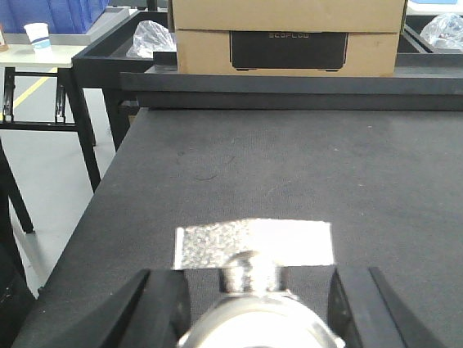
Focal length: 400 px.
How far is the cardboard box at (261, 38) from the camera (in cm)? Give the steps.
True size ≈ 44.8 cm
Edge pixels: (177, 38), (398, 38)
Size in the image = 398 - 177 = 221 px
Distance from the camera = focal length * true size / size in the image = 400 * 44.8 / 221 = 81.1 cm
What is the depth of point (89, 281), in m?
0.503
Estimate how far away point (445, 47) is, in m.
1.199
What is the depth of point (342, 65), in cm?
85.4
